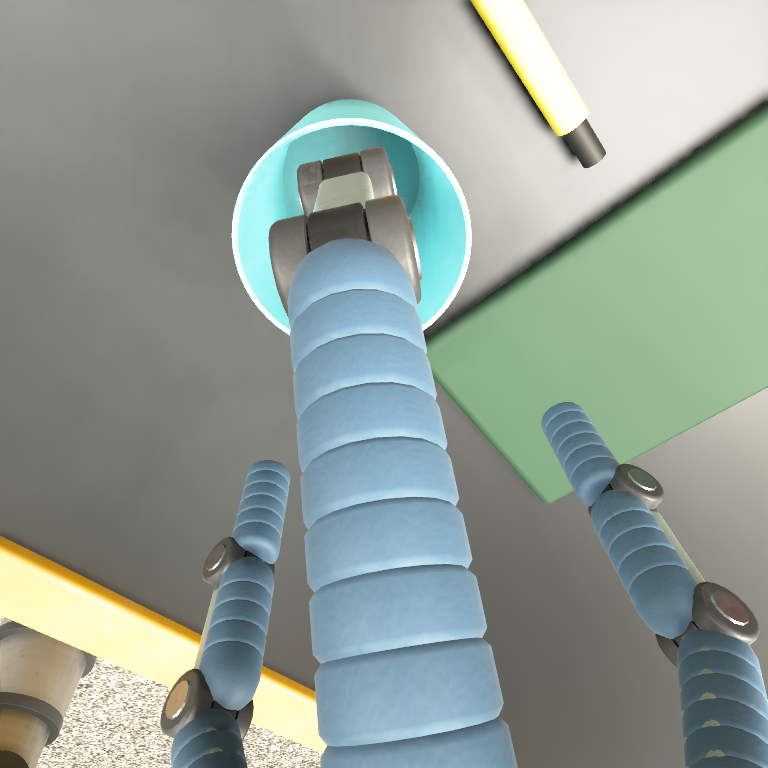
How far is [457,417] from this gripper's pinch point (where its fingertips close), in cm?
12.7

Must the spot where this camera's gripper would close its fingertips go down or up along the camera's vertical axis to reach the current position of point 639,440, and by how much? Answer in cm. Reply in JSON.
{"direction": "down", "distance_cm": 3.2}

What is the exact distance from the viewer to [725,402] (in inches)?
11.36

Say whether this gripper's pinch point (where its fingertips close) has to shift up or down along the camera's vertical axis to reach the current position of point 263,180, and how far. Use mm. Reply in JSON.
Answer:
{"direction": "up", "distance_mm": 64}

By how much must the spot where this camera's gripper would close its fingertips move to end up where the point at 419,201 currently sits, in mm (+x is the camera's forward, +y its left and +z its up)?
(41, -10, 74)

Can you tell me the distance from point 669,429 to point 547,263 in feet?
0.42

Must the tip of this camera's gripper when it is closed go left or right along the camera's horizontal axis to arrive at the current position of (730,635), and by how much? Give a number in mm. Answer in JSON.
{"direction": "right", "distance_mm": 71}

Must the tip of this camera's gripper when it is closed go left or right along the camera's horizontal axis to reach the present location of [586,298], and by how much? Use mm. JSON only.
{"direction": "right", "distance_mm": 90}

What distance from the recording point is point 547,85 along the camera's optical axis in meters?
0.20

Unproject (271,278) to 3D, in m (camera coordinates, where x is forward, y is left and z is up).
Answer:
(0.172, 0.036, 0.034)

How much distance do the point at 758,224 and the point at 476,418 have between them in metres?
0.15

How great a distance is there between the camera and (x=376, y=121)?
0.13 m

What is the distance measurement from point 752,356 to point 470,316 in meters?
0.15

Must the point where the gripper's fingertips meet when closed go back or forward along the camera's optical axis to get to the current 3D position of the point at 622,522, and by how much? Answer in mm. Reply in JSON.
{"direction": "back", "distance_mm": 32}

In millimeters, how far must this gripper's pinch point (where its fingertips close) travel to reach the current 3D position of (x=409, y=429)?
124

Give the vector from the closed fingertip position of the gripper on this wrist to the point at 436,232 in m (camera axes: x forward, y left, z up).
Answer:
(0.009, -0.013, 0.052)

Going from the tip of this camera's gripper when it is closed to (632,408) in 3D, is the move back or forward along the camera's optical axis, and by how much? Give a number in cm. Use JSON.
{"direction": "forward", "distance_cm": 11.1}

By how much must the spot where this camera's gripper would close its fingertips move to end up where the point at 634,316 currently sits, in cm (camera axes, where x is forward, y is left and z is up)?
(8.1, -11.5, 3.2)

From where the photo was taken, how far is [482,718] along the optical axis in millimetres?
42

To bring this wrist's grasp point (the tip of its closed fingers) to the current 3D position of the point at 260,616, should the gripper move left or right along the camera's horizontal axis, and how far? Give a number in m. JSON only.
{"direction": "left", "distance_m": 0.039}
